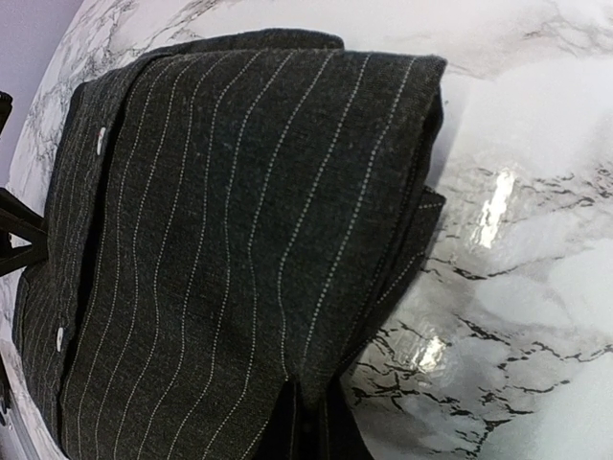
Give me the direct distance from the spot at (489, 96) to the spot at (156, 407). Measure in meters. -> The estimated distance from the spot at (156, 407) to the spot at (489, 96) is 0.167 m.
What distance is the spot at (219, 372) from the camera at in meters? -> Seen from the camera, the spot at (219, 372) lies at a depth of 0.104 m.
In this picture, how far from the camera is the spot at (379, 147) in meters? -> The picture puts the spot at (379, 147) at a depth of 0.071 m.
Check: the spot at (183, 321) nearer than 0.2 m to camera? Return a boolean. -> true
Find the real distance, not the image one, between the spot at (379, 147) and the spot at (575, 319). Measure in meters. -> Straight-line distance, the spot at (379, 147) to the spot at (575, 319): 0.071 m.
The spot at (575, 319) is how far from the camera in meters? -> The depth of the spot at (575, 319) is 0.065 m.
